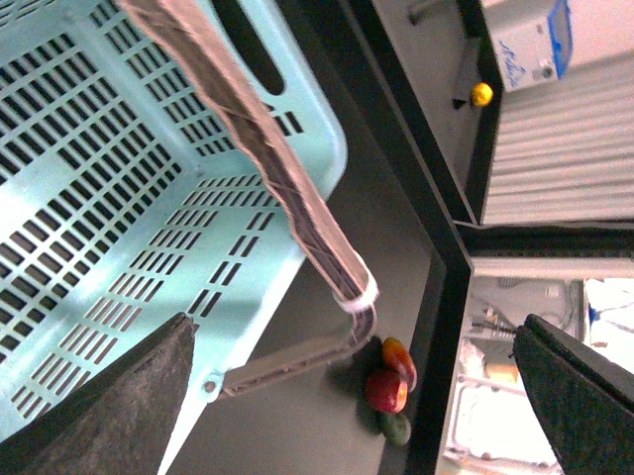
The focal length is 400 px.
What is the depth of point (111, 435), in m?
0.067
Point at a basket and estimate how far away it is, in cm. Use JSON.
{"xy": [140, 222], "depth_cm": 42.0}
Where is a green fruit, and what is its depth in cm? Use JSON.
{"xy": [394, 426], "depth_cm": 77.3}
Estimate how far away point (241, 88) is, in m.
0.138
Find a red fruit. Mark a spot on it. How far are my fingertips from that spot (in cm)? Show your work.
Where the fingertips would meet: pixel (351, 325), depth ~ 10.2 cm
Red fruit: pixel (386, 388), depth ~ 72.8 cm
Forward = object depth - fingertip depth = 72.8 - 10.2 = 62.6 cm
Right of the fingertips ~ 12.1 cm
Down from the fingertips ~ 24.9 cm
Straight-line distance = sqrt(forward**2 + right**2 + down**2) = sqrt(62.6**2 + 12.1**2 + 24.9**2) = 68.4 cm
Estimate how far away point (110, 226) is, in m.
0.397
